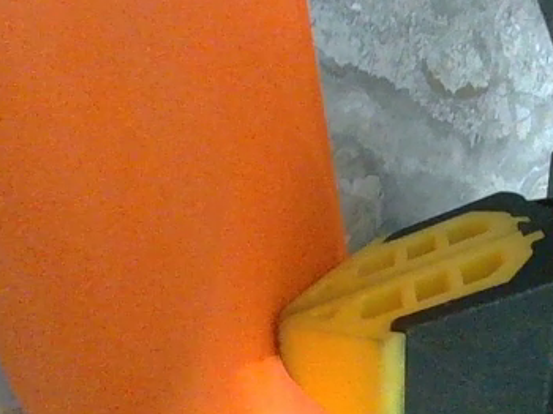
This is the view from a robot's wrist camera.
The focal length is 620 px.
Input: Pick the farther one: the surface at (x=537, y=210) or the surface at (x=114, y=356). Answer in a sentence.
Output: Between the surface at (x=537, y=210) and the surface at (x=114, y=356), the object deeper in the scene is the surface at (x=537, y=210).
Input: If I'm looking through this camera, how far away is the surface at (x=57, y=334)? Answer in centimetres. No need to be exact. Answer in a sentence.
Output: The photo places the surface at (x=57, y=334) at a depth of 11cm.
Input: how far away is the surface at (x=537, y=210) from the surface at (x=114, y=356)
Answer in centimetres. No need to be exact. Answer in a sentence.
Output: The direct distance between the surface at (x=114, y=356) and the surface at (x=537, y=210) works out to 10cm.
Input: The surface at (x=348, y=158) to the surface at (x=343, y=357), how far? Answer in centimetres. No need to be exact. Answer in a sentence.
Output: The estimated distance from the surface at (x=343, y=357) to the surface at (x=348, y=158) is 5cm.
Input: Okay, the surface at (x=210, y=82) versus the surface at (x=308, y=272): which one's closer to the camera? Answer in a sentence.
Output: Out of the surface at (x=210, y=82) and the surface at (x=308, y=272), closest to the camera is the surface at (x=210, y=82).
Input: Estimate how far from the lens the surface at (x=348, y=158) is. Answer in centimetres. No need to be exact. Answer in a sentence.
Output: Looking through the camera, the surface at (x=348, y=158) is about 16cm away.
Input: camera to the surface at (x=343, y=357) distance pls
Answer in centimetres. No need to be exact. Answer in a sentence.
Output: In this image, the depth of the surface at (x=343, y=357) is roughly 13cm.
